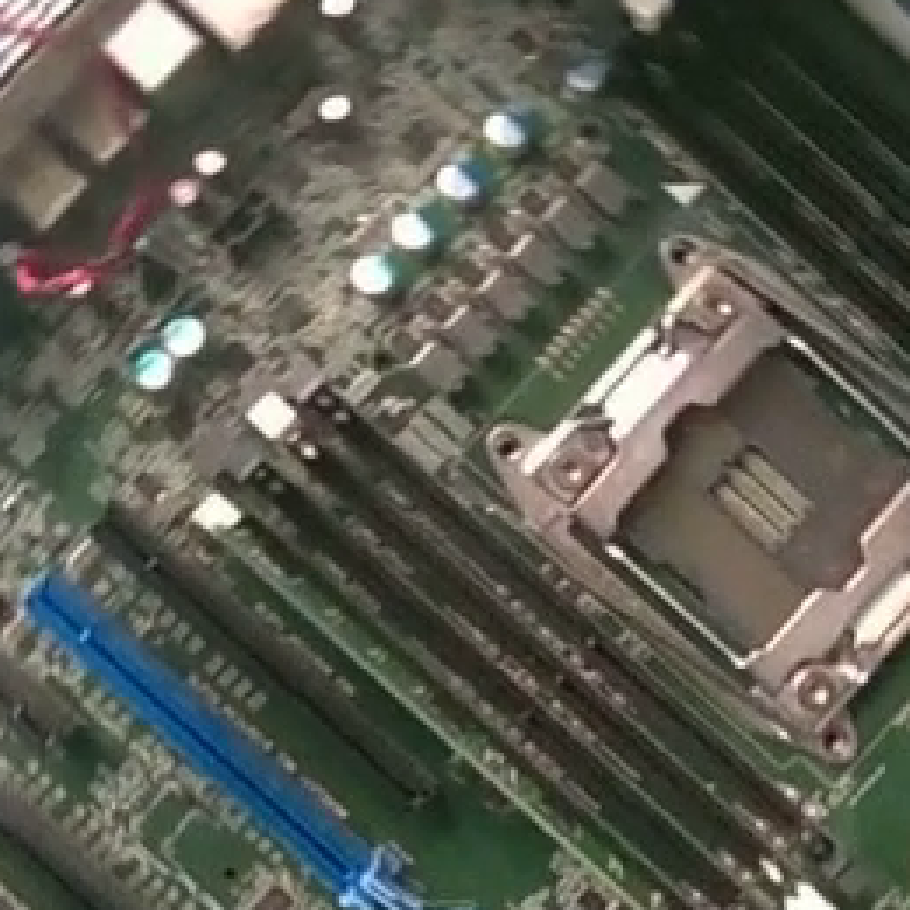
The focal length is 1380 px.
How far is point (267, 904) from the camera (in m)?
0.291
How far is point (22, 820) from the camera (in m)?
0.284
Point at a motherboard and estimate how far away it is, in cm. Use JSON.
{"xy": [603, 481], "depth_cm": 28.7}
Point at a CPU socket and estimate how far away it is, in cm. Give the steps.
Position in the image: (796, 516)
Edges: (662, 609), (848, 382)
Apparent span = √((848 - 662)² + (609 - 382)²) = 293 px
Actual span ≈ 6.3 cm
Distance from the camera = focal length · actual span / apparent span = 1380 · 6.3 / 293 = 29.7 cm
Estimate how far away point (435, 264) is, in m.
0.296
